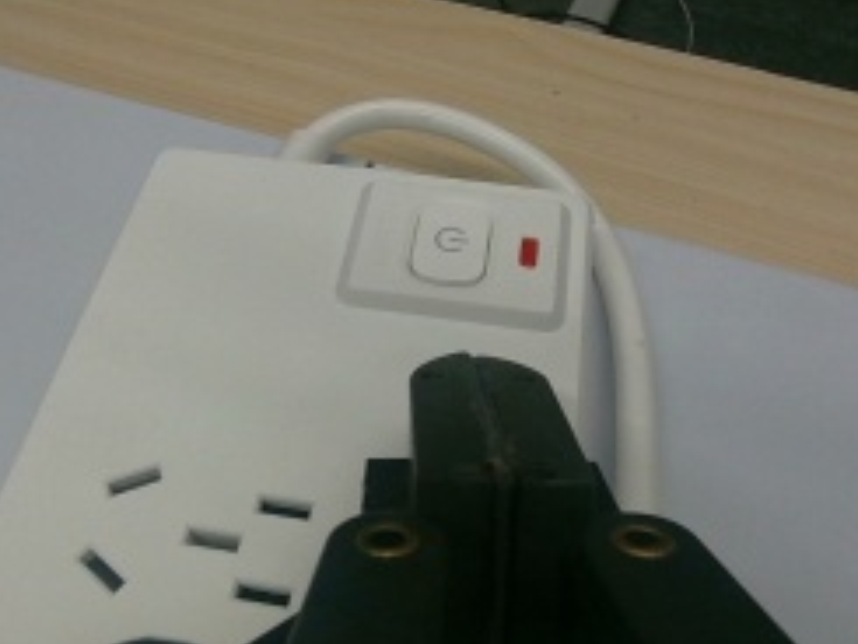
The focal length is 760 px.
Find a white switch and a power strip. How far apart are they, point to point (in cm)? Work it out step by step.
White switch: pixel (450, 246), depth ≈ 13.2 cm
Power strip: pixel (299, 278), depth ≈ 13.2 cm
Gap in the image plane ≈ 2.7 cm
Depth gap = 13.2 − 13.2 = 0.0 cm
Straight-line distance = √(gap in the image plane² + depth gap²) = √(2.7² + 0.0²) = 2.7 cm
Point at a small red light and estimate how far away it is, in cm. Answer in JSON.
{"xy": [527, 243], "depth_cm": 13.4}
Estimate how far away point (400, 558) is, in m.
0.068
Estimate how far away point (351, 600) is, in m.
0.064
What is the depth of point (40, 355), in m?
0.154
